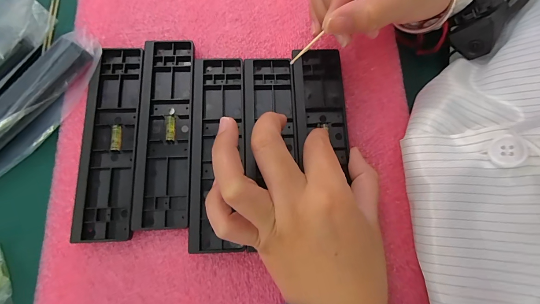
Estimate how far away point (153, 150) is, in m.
0.23
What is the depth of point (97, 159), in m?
0.22
